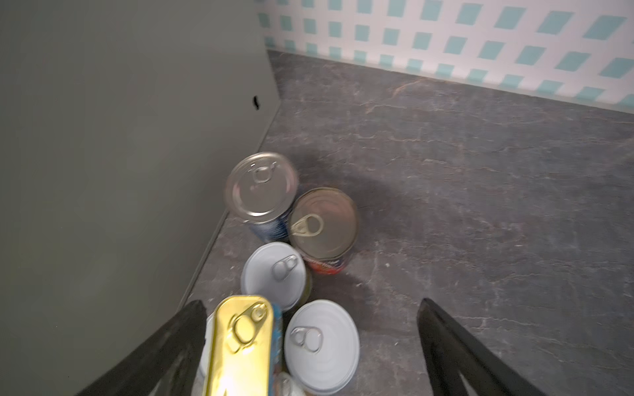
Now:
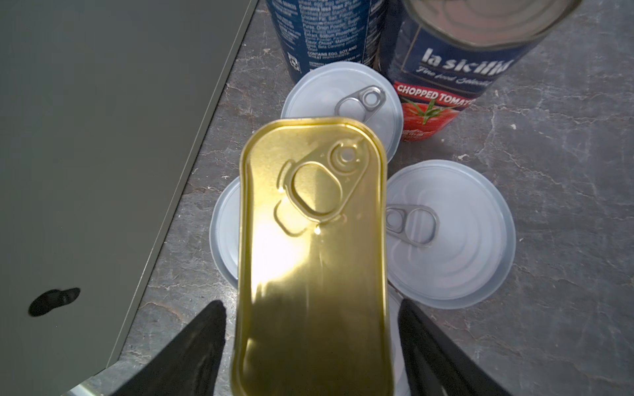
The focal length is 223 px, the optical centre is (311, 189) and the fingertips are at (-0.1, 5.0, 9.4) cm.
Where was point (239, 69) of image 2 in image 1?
[227, 225]
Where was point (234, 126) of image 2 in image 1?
[220, 264]
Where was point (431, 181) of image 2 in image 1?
[320, 312]
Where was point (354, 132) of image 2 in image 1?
[263, 301]
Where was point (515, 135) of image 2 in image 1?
[388, 270]
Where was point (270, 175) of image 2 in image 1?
[224, 323]
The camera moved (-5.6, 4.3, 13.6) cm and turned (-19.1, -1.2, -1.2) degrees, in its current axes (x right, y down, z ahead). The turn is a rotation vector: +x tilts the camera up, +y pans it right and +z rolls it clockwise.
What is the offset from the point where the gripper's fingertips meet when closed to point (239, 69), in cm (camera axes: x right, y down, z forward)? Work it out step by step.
In image 1: (227, 225)
Lens distortion: small, but non-square pixels can throw off triangulation
Depth by eye ≈ 22.1 cm
Right of the camera ≈ -7.2 cm
Down from the camera ≈ -11.2 cm
From the fingertips = (right, down, depth) − fingertips = (-7.2, -11.2, 22.1) − (-0.1, 5.0, 9.4) = (-7.1, -16.2, 12.7) cm
Would the fingertips close on that exact spot? no
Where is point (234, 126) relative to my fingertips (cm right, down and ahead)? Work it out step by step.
In image 1: (220, 264)
Lens distortion: small, but non-square pixels can throw off triangulation
Depth by eye ≈ 21.3 cm
Right of the camera ≈ -7.4 cm
Down from the camera ≈ -5.6 cm
From the fingertips = (right, down, depth) − fingertips = (-7.4, -5.6, 21.3) − (-0.1, 5.0, 9.4) = (-7.3, -10.6, 11.9) cm
Would the fingertips close on that exact spot? no
